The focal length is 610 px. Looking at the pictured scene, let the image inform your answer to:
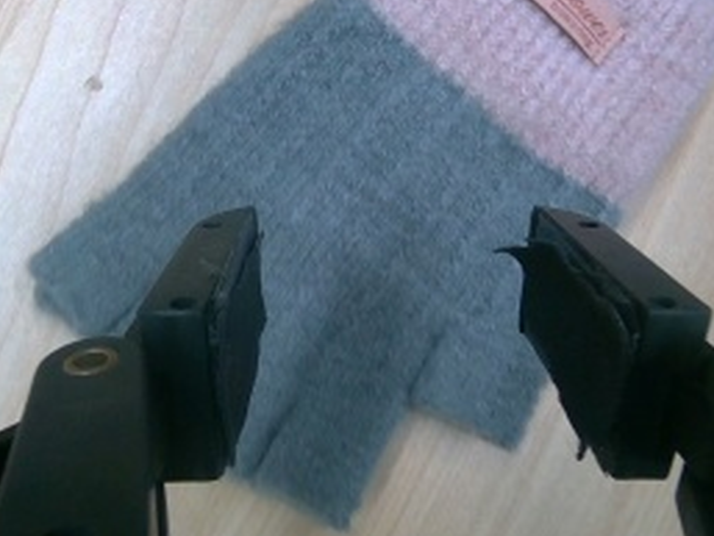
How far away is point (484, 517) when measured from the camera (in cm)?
15.8

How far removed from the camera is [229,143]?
0.512ft

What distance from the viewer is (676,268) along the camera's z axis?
0.169m

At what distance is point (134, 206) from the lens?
0.496 feet

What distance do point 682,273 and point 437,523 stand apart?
96mm

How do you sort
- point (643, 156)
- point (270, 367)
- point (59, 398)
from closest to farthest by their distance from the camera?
1. point (59, 398)
2. point (270, 367)
3. point (643, 156)

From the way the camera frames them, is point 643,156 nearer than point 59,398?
No

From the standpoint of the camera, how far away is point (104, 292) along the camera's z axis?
14.7 centimetres

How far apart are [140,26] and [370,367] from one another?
10.9 cm

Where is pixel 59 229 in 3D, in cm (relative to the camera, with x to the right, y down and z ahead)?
(-7.6, -1.0, 15.2)

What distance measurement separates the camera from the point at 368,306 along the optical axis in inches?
6.10

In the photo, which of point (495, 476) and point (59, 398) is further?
point (495, 476)

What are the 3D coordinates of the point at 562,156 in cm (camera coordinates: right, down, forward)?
(5.7, -3.1, 16.7)

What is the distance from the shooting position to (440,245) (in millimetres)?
158

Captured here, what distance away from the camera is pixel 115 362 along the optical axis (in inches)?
2.85

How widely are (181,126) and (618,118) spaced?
0.121 metres

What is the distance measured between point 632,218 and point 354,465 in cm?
10.2

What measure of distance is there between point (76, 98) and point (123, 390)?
11.5 centimetres

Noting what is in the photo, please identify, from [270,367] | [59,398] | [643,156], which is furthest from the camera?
[643,156]

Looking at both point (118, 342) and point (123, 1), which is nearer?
point (118, 342)

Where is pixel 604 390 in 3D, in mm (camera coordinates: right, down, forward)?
(34, 17, 83)

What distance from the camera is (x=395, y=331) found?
0.156 metres

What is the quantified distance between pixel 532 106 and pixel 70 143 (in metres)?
0.124
